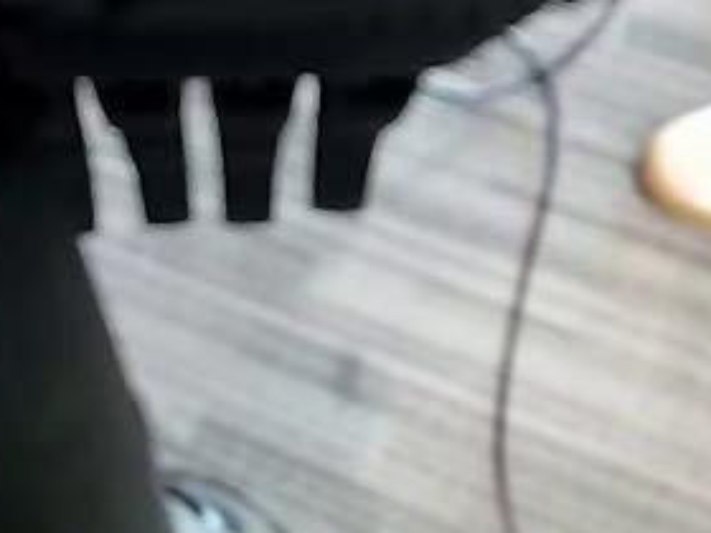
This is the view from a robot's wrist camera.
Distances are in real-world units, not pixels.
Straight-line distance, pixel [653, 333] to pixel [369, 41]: sixty centimetres.
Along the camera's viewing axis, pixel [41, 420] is eight centimetres out.
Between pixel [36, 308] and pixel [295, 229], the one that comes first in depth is pixel [36, 308].
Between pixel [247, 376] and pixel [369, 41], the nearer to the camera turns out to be pixel [369, 41].
